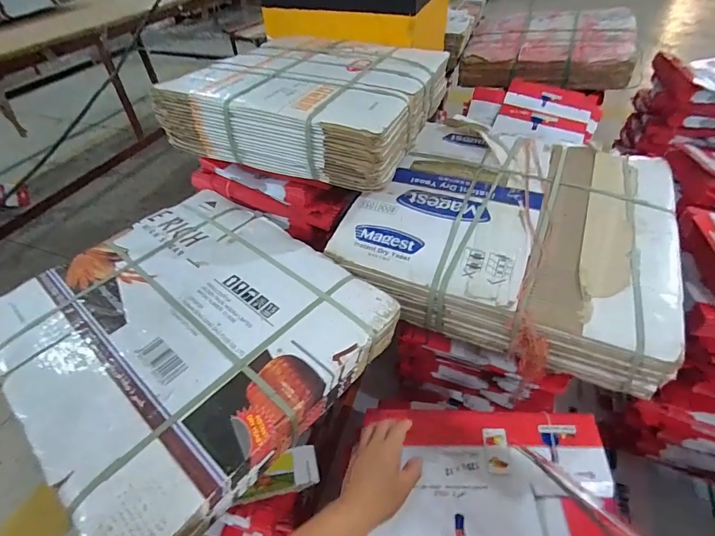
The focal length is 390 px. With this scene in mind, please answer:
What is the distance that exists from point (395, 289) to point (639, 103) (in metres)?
1.53

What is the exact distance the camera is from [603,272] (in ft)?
1.89

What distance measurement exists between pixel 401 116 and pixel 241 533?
0.86 m

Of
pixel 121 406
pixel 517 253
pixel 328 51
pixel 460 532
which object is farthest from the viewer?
pixel 328 51

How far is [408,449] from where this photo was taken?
1.865ft

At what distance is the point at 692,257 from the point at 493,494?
65.4 cm

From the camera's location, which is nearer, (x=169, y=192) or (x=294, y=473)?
(x=294, y=473)

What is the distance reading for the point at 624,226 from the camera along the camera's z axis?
633mm

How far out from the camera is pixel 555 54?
1.23 metres

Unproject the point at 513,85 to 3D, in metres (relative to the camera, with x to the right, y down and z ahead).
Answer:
(0.464, -0.544, 1.167)

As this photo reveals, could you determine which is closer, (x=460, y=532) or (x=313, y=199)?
(x=460, y=532)

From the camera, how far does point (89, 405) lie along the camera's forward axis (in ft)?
1.53

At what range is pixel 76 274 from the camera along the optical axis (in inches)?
25.52

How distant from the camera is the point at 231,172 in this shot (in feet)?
2.73

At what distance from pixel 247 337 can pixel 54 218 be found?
5.562ft

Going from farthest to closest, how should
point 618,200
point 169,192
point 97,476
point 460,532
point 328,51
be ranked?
1. point 169,192
2. point 328,51
3. point 618,200
4. point 460,532
5. point 97,476

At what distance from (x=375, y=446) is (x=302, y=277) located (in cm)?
26.3

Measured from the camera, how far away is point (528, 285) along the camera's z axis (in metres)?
0.57

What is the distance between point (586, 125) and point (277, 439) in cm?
112.2

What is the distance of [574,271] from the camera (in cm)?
57.9

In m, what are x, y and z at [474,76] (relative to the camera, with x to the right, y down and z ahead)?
(0.384, -0.629, 1.284)

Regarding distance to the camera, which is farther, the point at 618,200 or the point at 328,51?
the point at 328,51

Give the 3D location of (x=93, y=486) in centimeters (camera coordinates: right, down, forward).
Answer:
(-27.2, 22.5, 40.3)
